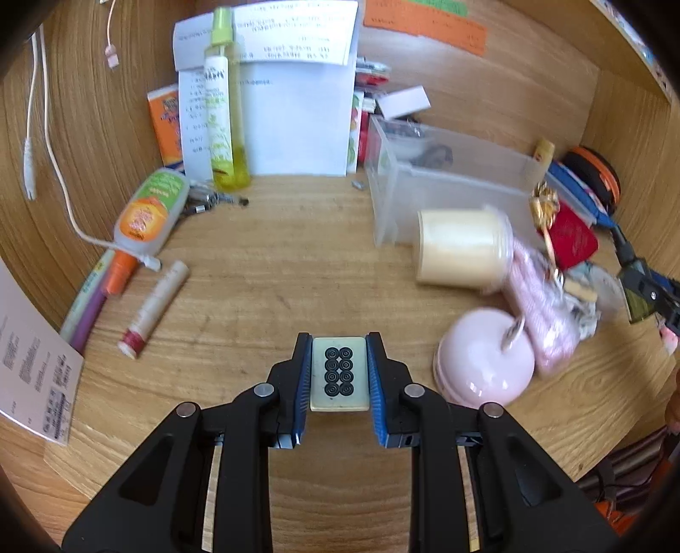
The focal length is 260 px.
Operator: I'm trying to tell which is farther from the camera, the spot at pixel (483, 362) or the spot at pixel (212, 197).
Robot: the spot at pixel (212, 197)
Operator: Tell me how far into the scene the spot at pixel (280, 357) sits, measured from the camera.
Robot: roughly 14.9 centimeters
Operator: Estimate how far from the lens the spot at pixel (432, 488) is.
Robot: roughly 4.0 centimeters
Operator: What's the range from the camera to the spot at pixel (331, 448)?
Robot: roughly 11.5 centimeters
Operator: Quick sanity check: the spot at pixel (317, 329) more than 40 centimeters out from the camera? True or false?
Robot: false
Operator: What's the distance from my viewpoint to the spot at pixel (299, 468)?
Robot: roughly 10.6 centimeters
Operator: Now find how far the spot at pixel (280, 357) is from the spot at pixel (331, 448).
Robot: roughly 6.2 centimeters
